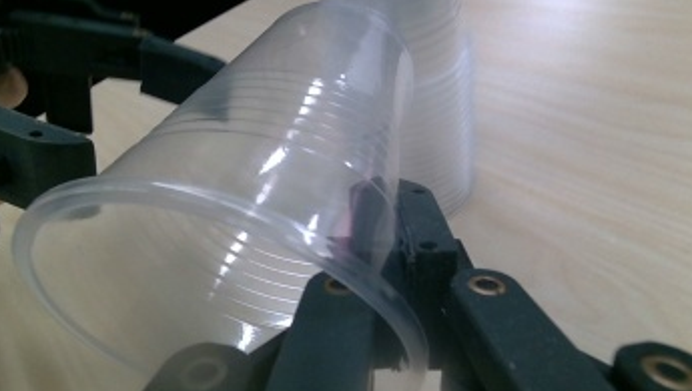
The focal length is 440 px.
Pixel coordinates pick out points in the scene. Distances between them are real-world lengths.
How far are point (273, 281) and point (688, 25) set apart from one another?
371mm

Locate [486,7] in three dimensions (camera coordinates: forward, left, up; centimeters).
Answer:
(41.5, -13.6, 18.2)

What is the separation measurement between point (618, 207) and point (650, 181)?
0.089ft

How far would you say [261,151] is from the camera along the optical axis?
7.9cm

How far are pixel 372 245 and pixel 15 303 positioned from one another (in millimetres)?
292

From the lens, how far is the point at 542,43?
35.0 cm

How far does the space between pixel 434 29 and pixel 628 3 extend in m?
0.296

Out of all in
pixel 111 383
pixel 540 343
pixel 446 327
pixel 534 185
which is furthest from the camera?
pixel 534 185

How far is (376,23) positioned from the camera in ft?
0.559

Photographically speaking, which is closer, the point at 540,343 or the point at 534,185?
the point at 540,343

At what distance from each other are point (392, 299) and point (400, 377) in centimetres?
1.8

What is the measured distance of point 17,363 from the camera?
23.9 centimetres

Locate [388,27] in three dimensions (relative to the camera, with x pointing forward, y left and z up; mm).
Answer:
(173, -17, 67)

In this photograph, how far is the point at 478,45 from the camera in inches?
14.48

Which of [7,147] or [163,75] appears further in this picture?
[163,75]

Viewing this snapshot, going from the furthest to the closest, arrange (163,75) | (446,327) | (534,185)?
(534,185) > (163,75) > (446,327)

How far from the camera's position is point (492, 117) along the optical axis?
0.299 metres

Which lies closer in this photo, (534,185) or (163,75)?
(163,75)

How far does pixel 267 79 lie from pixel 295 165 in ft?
0.104

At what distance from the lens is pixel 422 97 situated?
191 mm

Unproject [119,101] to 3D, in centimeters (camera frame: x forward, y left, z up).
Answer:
(44.4, 23.2, 9.7)

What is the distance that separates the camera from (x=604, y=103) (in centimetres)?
28.3

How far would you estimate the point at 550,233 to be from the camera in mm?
223
